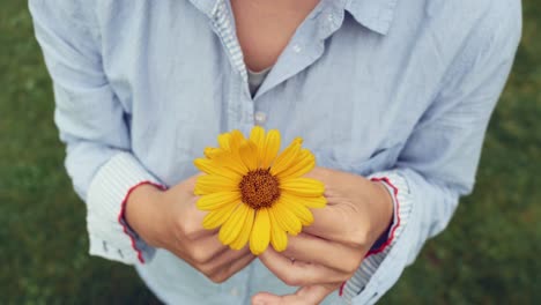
1. Range to the sleeve cuff at 393,232?
69.0 centimetres
2. The yellow flower vs pixel 254,61: is the first one farther from the camera?
no
3. How far from the camera would you say pixel 246,109 is?
67.0 centimetres
4. If you stretched a string from pixel 246,109 straight to the yellow flower at 257,190, how long would it be?
10.3 centimetres
5. 40 centimetres: is pixel 442,175 farther than that from the camera?
yes
6. Quick one: depth of pixel 315,138?
68.6 centimetres
7. If I drew a straight line from the sleeve cuff at 393,232 to pixel 315,138, how long would it be?
9.4 centimetres
